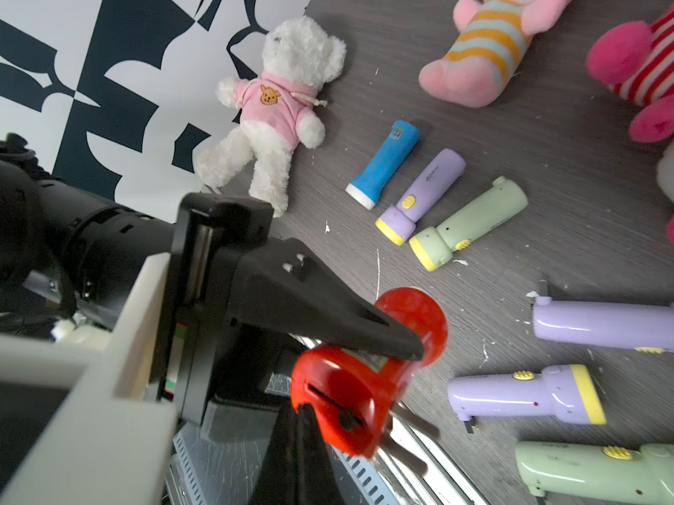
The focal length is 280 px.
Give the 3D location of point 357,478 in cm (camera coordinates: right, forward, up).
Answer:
(2.7, 40.1, -29.7)

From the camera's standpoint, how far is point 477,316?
35.1cm

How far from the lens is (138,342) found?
7.0 centimetres

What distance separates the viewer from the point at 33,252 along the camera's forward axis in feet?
0.33

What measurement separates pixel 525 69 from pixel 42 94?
2.273ft

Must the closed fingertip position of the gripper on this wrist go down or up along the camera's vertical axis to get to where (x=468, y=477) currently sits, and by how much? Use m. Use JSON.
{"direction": "down", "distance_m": 0.186}

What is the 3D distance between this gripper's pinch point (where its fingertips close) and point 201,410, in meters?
0.05

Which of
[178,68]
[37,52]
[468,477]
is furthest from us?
[178,68]

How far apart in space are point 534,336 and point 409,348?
0.895 feet

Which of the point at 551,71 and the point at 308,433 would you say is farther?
the point at 551,71

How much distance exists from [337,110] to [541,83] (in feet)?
0.92

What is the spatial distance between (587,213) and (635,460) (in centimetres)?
19.9

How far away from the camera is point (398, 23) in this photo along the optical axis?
0.46 metres

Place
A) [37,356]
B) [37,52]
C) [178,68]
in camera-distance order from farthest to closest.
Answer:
1. [178,68]
2. [37,52]
3. [37,356]

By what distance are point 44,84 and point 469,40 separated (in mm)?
611

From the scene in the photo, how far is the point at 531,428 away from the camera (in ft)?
1.04

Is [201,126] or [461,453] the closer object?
[461,453]

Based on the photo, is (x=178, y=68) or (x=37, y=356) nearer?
(x=37, y=356)

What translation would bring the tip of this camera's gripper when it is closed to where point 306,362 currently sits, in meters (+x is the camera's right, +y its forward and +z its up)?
(-0.001, 0.014, 0.012)

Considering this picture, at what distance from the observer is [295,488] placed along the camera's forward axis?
0.209ft

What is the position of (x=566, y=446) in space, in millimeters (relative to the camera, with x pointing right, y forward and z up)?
(207, 285, -166)

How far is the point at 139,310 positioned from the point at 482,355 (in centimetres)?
36.1

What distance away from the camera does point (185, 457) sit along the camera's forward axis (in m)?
0.58

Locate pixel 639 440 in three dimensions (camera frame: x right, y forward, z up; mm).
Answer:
(260, 281, -153)

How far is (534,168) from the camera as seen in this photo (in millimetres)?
342

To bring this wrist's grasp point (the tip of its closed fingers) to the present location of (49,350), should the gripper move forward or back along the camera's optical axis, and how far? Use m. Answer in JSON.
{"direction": "back", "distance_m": 0.038}

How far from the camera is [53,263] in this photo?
0.11m
